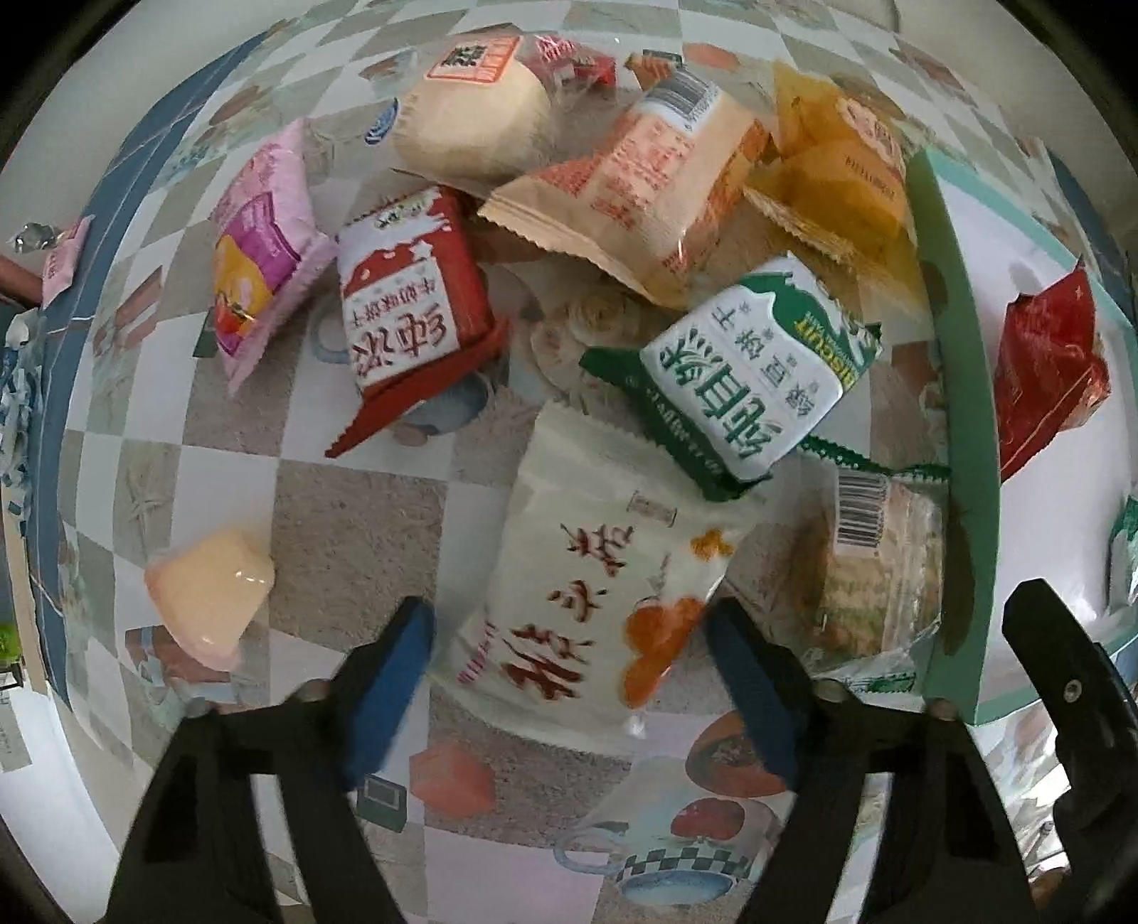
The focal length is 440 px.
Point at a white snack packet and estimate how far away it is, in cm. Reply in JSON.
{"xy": [614, 556], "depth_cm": 10.3}
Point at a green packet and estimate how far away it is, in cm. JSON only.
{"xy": [732, 386], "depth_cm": 9.5}
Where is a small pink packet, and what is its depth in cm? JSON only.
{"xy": [270, 254], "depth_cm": 9.4}
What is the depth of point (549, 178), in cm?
9.2
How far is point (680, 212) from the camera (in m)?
0.093
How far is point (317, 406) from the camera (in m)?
0.128
